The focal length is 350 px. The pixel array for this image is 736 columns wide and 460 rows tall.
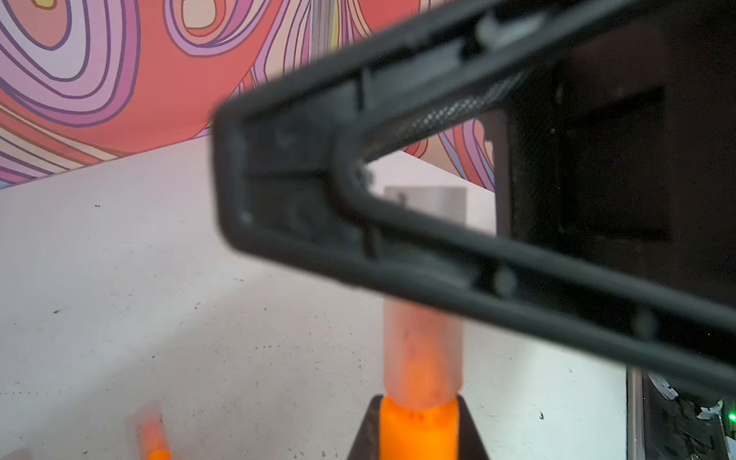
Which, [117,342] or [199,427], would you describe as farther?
[117,342]

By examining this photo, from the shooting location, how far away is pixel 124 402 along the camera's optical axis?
0.972ft

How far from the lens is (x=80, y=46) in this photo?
0.511 metres

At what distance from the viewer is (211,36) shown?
0.637 metres

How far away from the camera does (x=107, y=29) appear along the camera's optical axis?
20.67 inches

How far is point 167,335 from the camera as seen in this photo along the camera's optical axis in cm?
34.5

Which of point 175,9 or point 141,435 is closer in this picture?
point 141,435

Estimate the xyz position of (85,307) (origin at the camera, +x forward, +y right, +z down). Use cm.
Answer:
(36.1, -25.2, 6.5)

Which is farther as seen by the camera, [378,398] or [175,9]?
[175,9]

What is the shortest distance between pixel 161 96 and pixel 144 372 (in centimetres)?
45.5

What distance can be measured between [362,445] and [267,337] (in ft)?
0.994

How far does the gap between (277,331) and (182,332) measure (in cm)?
8.1

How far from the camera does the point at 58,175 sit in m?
0.514

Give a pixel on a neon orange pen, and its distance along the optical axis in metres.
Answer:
(418, 449), 0.065 metres

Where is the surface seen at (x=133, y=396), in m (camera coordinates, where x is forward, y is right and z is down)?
(0.301, -0.175, 0.118)

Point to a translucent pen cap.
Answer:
(421, 350)

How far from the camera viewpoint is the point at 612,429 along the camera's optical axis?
30.6 centimetres

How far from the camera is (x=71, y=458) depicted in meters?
0.266

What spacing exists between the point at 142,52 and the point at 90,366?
1.461ft
